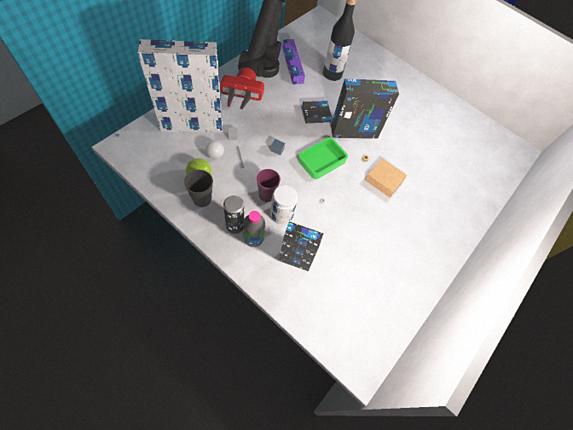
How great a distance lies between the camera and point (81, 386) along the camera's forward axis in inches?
61.06

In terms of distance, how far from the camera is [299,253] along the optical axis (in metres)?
0.971

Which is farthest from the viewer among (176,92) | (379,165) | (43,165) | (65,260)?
(43,165)

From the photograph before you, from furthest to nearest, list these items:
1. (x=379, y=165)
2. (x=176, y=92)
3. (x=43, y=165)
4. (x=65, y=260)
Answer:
1. (x=43, y=165)
2. (x=65, y=260)
3. (x=379, y=165)
4. (x=176, y=92)

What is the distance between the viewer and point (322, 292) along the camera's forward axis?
3.385 feet

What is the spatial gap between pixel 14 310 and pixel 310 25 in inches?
68.67

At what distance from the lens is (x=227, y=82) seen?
1.211m

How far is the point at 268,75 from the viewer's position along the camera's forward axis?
4.511 ft

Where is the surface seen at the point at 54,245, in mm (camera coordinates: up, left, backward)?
(-142, 1089, -1813)

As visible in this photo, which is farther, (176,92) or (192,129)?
(192,129)

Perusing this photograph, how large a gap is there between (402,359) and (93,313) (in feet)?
4.475

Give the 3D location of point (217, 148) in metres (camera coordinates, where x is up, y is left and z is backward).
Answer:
(0.204, 0.211, -1.157)

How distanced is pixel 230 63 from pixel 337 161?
0.561 metres

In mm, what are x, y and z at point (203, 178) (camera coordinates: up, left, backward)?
(104, 237, -1088)

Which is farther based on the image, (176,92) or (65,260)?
(65,260)

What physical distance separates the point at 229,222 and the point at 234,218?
29 mm

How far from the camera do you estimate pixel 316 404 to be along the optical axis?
1.596 metres

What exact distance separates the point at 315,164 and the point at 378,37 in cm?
68.7

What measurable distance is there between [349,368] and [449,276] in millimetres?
404

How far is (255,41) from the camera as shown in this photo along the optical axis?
1.258 metres

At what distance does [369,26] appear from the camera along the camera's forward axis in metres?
1.518

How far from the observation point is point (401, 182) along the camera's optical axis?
1186mm
